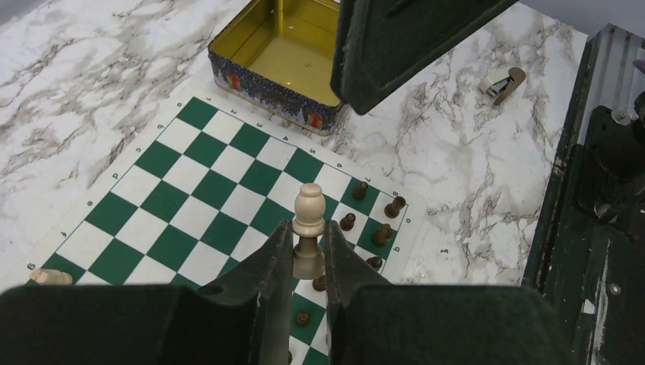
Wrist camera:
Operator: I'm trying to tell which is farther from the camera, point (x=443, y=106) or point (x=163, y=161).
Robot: Point (x=443, y=106)
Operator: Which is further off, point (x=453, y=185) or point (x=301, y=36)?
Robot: Point (x=301, y=36)
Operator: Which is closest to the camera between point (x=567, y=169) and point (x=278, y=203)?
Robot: Point (x=278, y=203)
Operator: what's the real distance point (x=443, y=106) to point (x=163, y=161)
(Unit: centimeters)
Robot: About 37.2 centimeters
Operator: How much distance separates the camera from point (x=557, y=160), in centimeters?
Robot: About 45.3 centimeters
